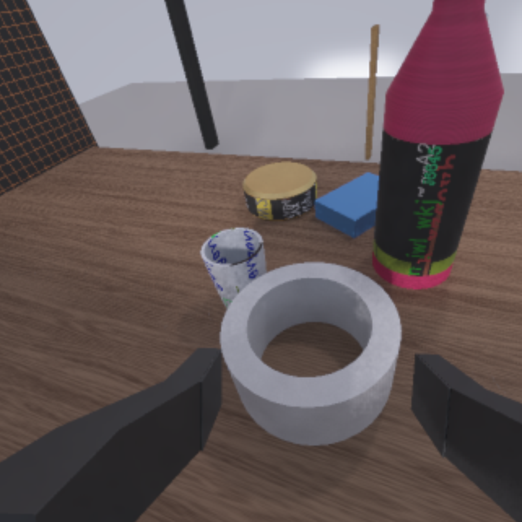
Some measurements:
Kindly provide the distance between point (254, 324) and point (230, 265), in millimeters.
43 mm
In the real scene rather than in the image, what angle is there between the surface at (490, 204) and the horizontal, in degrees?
0°
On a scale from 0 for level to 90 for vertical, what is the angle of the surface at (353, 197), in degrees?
0°
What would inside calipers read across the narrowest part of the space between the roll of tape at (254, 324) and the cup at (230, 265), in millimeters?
7 mm
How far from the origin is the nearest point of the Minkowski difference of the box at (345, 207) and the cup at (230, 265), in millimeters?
106 mm
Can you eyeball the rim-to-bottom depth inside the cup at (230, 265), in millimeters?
56 mm
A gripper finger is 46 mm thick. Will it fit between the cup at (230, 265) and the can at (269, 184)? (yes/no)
yes
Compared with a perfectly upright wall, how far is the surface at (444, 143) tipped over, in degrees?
1°
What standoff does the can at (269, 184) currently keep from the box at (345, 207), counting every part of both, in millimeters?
11 mm
